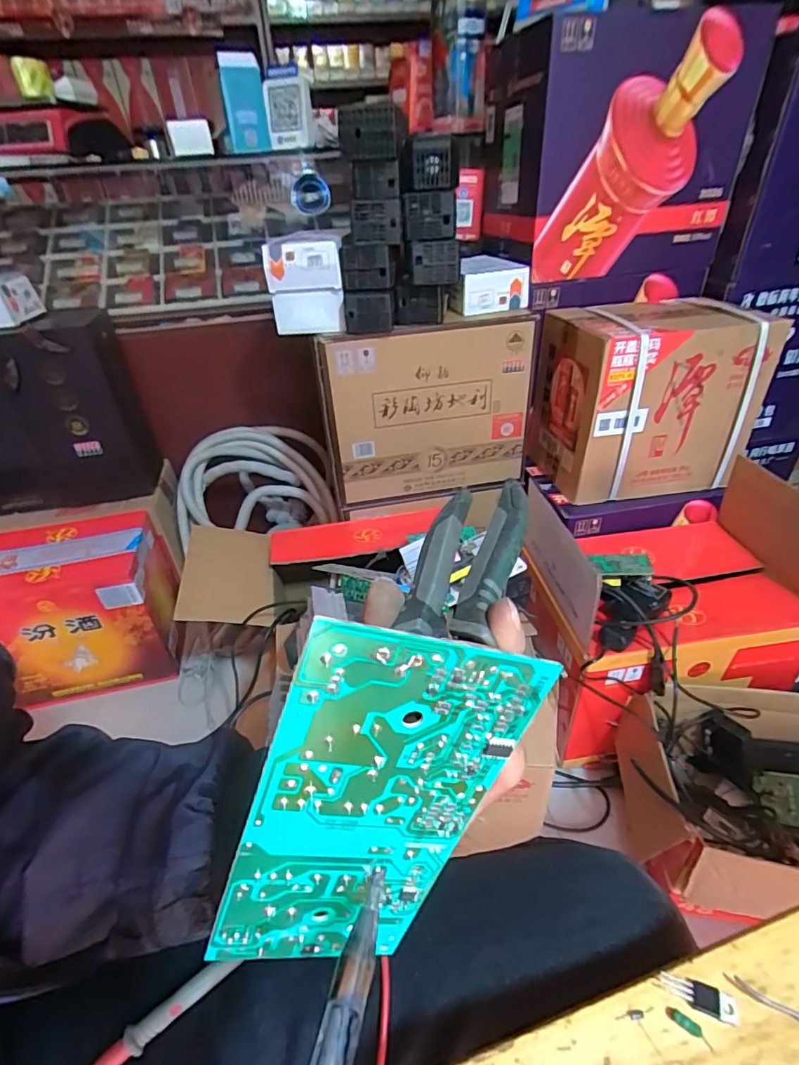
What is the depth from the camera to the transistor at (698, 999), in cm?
21.1
